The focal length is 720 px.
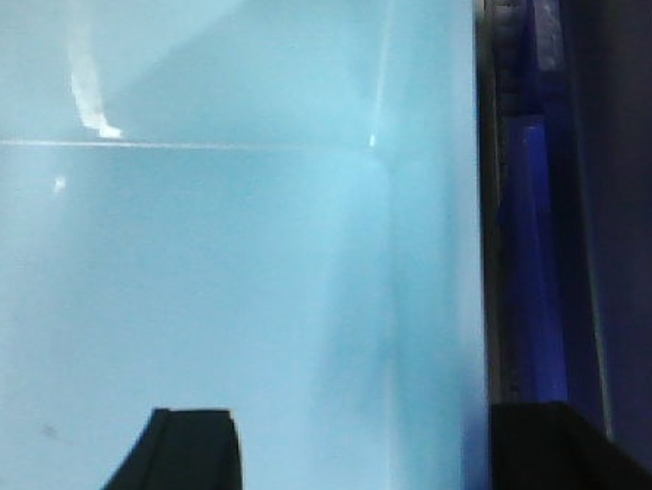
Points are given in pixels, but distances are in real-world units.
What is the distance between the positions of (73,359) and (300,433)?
69 millimetres

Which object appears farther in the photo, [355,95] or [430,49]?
[355,95]

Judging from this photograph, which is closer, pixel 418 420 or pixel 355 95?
pixel 418 420

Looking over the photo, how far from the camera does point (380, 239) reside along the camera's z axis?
0.850ft

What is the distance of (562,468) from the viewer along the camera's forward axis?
9.4cm

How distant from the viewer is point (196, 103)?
219mm

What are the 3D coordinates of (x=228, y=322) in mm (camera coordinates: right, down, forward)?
(-28, 23, 213)

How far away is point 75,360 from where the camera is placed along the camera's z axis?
8.35 inches

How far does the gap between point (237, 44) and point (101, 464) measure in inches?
5.01

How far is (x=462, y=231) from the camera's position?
0.147m

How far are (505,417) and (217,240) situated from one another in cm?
13.2

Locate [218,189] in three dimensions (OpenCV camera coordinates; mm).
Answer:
(-34, -17, 228)

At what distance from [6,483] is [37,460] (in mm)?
13

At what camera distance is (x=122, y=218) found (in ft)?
0.741

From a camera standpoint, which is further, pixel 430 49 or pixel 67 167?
pixel 67 167

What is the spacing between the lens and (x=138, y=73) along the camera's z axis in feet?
0.718

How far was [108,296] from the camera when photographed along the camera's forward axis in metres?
0.217

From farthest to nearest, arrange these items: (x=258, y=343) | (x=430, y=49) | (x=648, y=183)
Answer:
(x=648, y=183), (x=258, y=343), (x=430, y=49)

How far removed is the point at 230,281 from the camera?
21.6 centimetres

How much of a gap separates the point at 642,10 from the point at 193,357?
0.229 m

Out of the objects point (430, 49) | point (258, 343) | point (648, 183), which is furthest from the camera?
point (648, 183)

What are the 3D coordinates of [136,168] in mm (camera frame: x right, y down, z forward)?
(-60, -24, 233)

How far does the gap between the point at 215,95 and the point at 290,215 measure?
0.042 metres
